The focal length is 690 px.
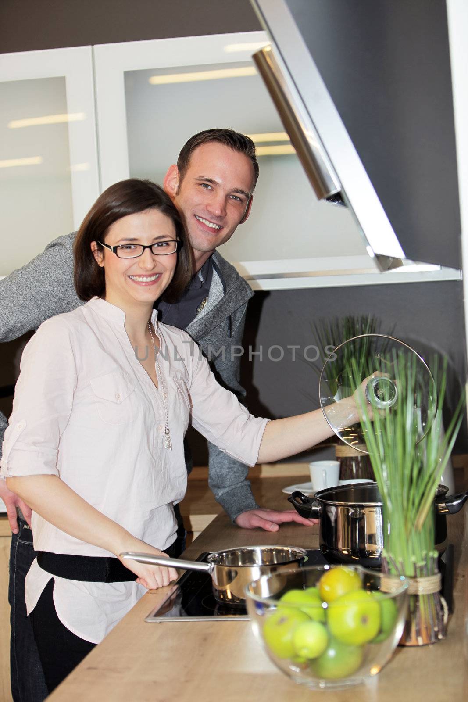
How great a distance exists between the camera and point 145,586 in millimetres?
1127

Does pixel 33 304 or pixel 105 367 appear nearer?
pixel 105 367

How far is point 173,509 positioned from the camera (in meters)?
1.39

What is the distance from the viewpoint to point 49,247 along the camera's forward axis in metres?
1.64

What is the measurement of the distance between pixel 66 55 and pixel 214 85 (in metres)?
0.41

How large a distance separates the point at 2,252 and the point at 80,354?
86cm

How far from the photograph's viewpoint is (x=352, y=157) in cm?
88

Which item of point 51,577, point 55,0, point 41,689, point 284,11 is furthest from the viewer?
point 55,0

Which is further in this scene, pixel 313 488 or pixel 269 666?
pixel 313 488

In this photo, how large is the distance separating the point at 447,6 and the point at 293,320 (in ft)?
5.79

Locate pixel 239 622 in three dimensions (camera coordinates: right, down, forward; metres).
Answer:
(0.01, 0.37, 0.94)

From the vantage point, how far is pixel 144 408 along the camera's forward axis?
4.18 feet

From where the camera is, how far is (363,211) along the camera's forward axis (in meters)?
0.94

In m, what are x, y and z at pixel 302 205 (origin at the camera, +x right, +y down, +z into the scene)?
(0.19, -0.40, 1.91)

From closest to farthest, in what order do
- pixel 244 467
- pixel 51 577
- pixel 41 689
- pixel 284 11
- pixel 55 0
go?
pixel 284 11 → pixel 51 577 → pixel 41 689 → pixel 244 467 → pixel 55 0

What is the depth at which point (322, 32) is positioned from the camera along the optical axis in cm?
77

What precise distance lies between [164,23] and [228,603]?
189cm

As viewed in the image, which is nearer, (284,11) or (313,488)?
(284,11)

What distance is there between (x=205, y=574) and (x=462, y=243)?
764 mm

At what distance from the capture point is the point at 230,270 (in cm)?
186

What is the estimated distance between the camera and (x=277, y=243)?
193 centimetres

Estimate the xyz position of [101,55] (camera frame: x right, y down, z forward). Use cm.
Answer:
(-36, -80, 188)

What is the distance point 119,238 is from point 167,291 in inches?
10.9
